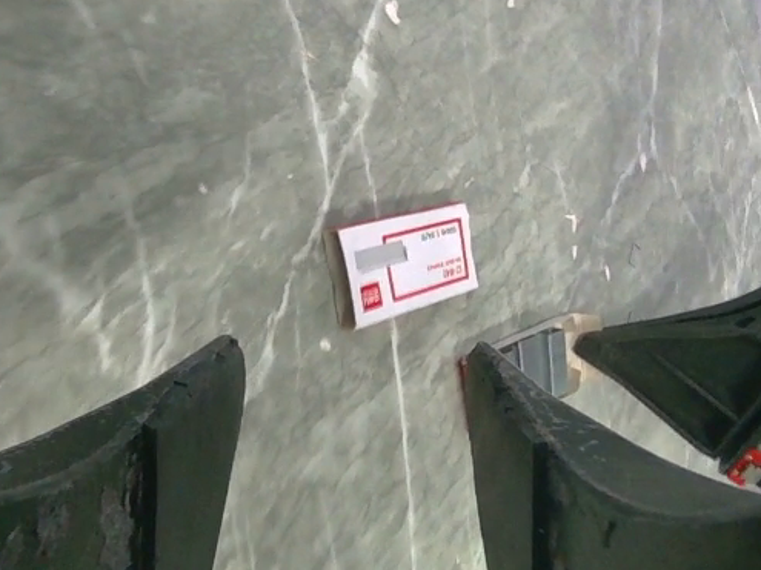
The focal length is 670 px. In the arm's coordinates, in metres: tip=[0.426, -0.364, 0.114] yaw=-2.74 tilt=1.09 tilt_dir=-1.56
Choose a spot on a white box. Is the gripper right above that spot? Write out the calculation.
White box: at (403, 254)
Going straight down, the gripper lands at: (197, 337)
Offset right in the image ≈ 0.080 m
Offset up in the image ≈ 0.033 m
Image right, in the arm's axes = (cos(yaw), sin(yaw)) = (cos(-2.74), sin(-2.74)) = (-0.920, -0.391)
Image up, in the arm's axes = (-sin(yaw), cos(yaw)) = (0.391, -0.920)
Move = offset right · image right + offset up · image up = 0.080 · (-0.920, -0.391) + 0.033 · (0.391, -0.920) = (-0.061, -0.062) m
Target = tip + move = (0.426, -0.364) + (-0.061, -0.062) = (0.365, -0.426) m
Distance to move = √((-0.061)² + (-0.062)²) = 0.087 m
Lined up (within 0.02 m)? 0.087 ≥ 0.02, so no
